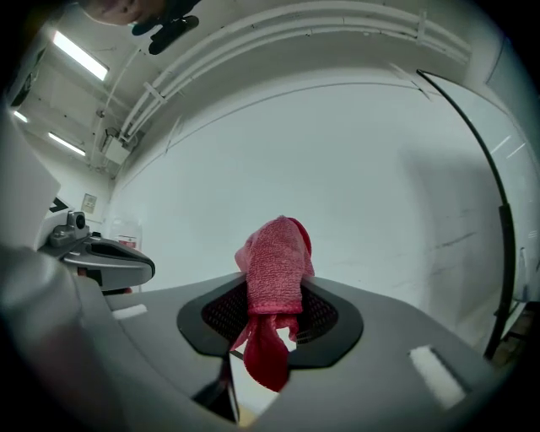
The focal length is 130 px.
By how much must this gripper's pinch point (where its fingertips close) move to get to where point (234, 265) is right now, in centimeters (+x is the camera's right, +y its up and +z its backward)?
(-14.9, -17.8, -41.5)

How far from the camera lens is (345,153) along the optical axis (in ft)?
1.611

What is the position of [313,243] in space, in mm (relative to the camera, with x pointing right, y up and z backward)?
(155, -112, -443)

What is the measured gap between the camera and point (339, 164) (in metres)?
0.487

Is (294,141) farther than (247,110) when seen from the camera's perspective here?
No

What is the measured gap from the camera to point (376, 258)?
1.154ft

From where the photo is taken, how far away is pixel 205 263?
0.575 m

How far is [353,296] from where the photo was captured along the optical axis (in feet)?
0.199

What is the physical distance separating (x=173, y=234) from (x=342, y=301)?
962 millimetres

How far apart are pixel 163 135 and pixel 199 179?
161.9cm

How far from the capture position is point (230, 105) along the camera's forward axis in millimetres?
950

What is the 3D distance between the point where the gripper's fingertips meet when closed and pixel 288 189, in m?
0.464

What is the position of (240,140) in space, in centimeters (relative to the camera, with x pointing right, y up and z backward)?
(-19.0, 45.7, -73.4)

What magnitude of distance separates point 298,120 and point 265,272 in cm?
81.3

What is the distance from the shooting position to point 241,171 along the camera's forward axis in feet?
2.143

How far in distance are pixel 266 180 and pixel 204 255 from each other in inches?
19.08

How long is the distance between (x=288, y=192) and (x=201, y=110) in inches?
62.88

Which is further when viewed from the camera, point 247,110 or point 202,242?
point 247,110

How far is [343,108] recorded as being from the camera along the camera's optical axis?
560mm

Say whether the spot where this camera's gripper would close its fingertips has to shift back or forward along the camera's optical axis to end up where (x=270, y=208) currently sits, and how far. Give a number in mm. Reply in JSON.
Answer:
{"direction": "forward", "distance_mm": 433}

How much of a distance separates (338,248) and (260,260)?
414mm

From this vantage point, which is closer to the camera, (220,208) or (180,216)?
(220,208)

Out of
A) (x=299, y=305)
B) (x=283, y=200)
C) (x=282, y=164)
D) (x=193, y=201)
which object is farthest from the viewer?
(x=193, y=201)

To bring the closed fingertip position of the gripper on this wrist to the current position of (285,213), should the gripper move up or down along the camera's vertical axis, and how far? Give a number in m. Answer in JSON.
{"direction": "up", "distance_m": 0.048}

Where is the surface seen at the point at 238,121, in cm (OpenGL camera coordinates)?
(-24.3, 68.6, -82.0)

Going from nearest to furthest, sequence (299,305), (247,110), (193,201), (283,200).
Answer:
(299,305) → (283,200) → (193,201) → (247,110)

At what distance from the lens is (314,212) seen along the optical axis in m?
0.473
